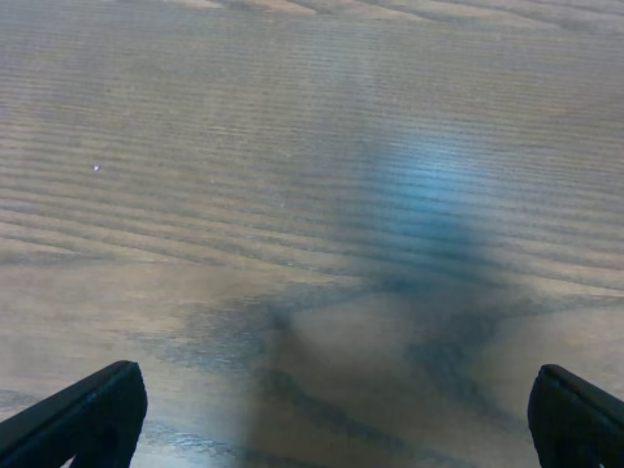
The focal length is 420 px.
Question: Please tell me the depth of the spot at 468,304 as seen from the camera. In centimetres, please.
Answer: 19.1cm.

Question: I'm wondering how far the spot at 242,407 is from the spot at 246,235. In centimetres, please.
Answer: 7.9cm.

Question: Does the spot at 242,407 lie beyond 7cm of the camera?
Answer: Yes.

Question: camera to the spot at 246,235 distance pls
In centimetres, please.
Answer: 21.1cm.

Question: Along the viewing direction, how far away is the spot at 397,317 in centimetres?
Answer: 19.0cm.

